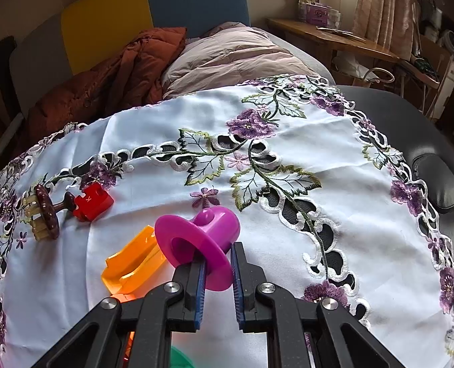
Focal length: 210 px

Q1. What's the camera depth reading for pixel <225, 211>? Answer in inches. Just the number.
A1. 5.0

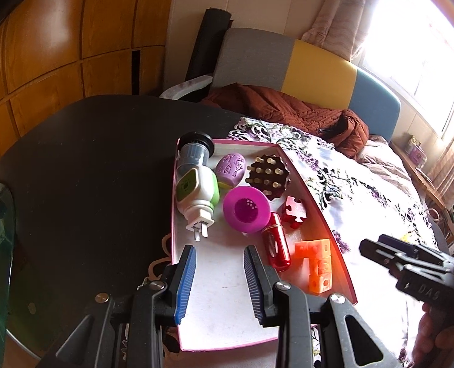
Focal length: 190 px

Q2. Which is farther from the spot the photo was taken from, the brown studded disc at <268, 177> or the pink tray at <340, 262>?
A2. brown studded disc

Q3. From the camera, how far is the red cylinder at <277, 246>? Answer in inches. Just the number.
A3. 7.4

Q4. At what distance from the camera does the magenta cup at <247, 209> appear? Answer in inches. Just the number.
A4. 8.5

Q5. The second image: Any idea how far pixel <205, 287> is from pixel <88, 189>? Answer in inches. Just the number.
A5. 8.8

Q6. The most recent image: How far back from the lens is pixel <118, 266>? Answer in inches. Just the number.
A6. 6.3

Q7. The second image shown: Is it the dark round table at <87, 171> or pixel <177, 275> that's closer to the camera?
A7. pixel <177, 275>

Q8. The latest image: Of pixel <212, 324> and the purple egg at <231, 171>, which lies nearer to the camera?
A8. pixel <212, 324>

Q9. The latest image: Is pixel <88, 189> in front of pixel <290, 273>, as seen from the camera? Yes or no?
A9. no

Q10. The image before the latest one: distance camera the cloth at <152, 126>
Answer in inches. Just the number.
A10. 10.8

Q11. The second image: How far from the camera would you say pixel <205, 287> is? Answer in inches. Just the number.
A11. 6.4

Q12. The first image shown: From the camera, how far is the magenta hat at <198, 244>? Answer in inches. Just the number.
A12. 3.8

